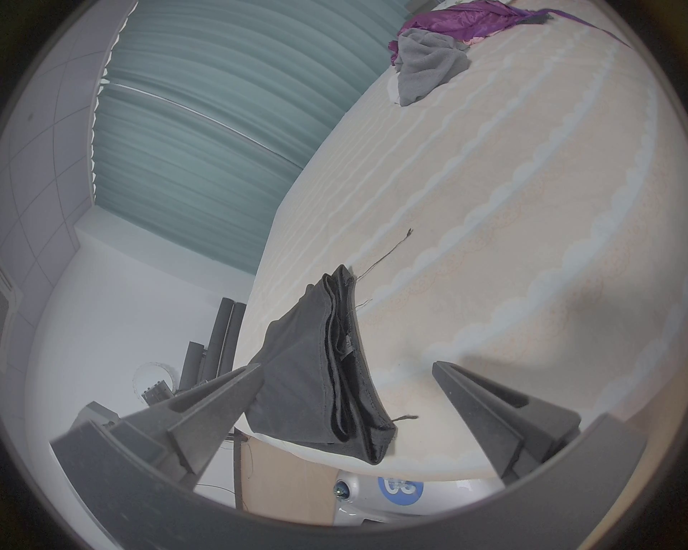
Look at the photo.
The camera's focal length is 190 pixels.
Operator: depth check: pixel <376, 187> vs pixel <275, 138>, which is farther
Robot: Pixel <275, 138>
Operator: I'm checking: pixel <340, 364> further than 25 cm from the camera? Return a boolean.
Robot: False
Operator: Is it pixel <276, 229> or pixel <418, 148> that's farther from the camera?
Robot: Pixel <276, 229>
